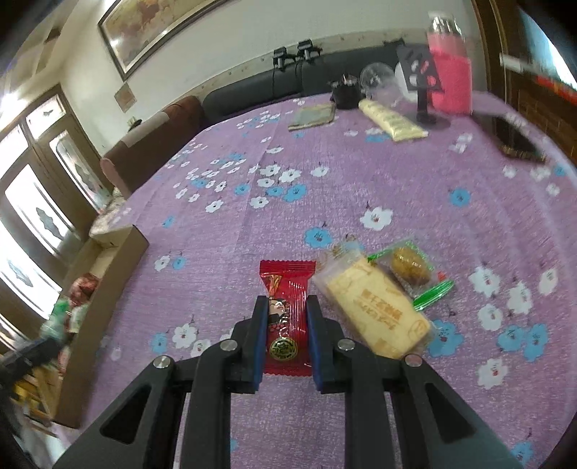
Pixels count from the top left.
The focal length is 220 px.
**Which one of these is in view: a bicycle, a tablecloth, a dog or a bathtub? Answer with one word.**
Tablecloth

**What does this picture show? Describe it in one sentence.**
A black gripper is at a red packet on a table with a purple flowered cover, with other wrapped items beside it and more objects at the far end.

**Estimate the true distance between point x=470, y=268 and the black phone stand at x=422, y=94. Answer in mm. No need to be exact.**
approx. 288 mm

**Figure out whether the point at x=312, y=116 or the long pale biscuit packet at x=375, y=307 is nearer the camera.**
the long pale biscuit packet

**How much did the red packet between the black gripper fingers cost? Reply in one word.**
Unknown

